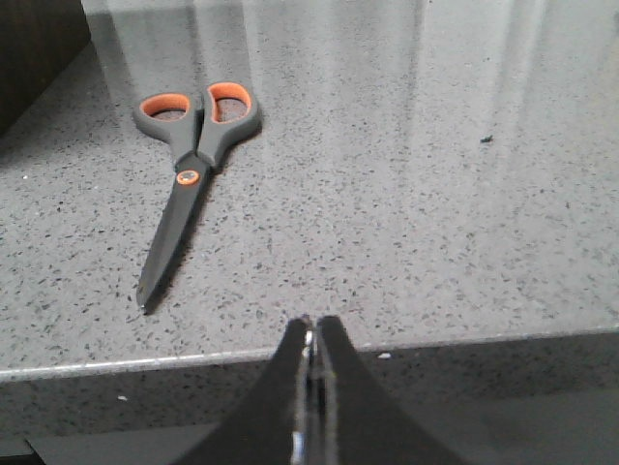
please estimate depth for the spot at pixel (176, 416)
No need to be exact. 7 in
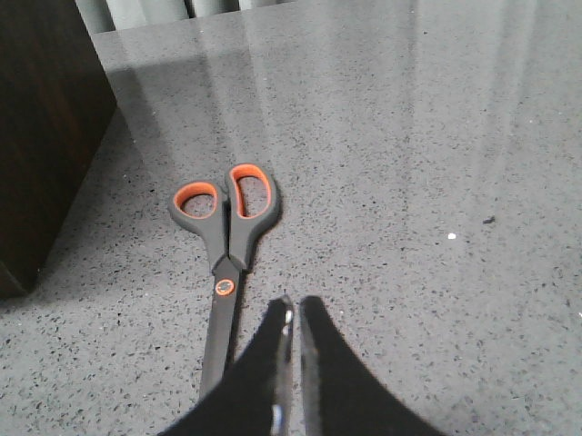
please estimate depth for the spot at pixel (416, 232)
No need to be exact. 11 in
